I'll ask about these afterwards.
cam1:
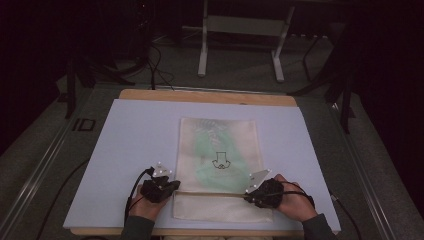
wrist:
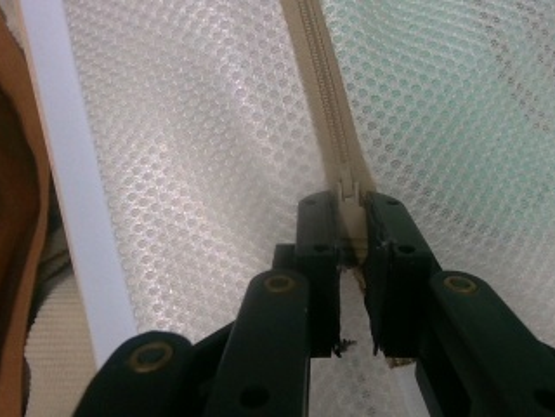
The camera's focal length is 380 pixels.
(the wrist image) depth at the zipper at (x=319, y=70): 13.5 cm.
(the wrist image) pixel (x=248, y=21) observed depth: 14.2 cm.
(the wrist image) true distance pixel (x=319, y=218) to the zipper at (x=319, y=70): 6.8 cm.
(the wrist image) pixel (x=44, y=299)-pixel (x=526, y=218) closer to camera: Pixel (x=526, y=218).
